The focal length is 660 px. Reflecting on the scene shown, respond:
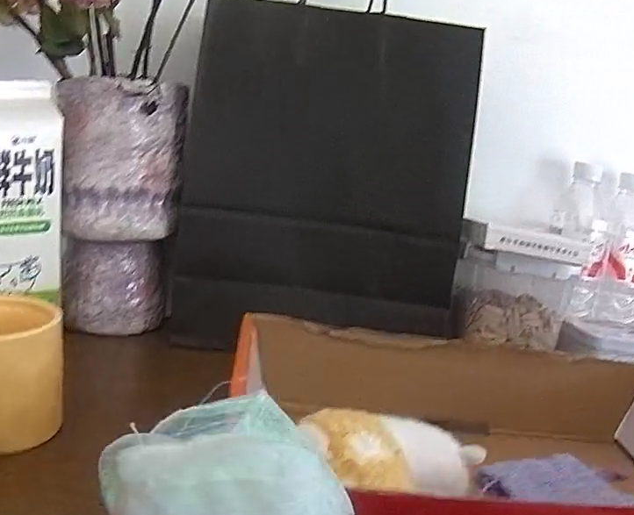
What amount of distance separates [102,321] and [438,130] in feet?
1.169

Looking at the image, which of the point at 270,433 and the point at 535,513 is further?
the point at 535,513

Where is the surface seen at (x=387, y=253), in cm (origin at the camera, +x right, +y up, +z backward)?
(6.4, 0.4, -59.5)

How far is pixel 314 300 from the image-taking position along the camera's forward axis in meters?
0.600

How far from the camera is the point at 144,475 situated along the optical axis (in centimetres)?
11.1

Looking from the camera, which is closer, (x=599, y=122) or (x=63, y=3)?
(x=63, y=3)

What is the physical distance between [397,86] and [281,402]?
29.9 centimetres

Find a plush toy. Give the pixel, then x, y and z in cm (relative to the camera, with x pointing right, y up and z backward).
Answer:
[385, 450], at (3.4, -9.0, -30.1)

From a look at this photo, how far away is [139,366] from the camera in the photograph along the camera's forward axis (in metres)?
0.526

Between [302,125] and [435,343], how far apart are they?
0.233 meters

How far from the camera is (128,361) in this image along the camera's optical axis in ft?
1.755

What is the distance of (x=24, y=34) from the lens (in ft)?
2.113

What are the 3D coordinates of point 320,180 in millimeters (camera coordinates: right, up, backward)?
(4, 69, -586)

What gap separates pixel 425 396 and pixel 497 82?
1.268 ft

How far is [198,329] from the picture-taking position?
597 millimetres

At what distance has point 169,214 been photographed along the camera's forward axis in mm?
592

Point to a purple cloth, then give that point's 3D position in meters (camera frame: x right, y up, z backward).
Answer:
[552, 476], at (0.160, -0.139, -0.399)

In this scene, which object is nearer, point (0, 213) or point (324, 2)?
point (0, 213)

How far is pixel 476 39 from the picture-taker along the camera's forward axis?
0.560 metres
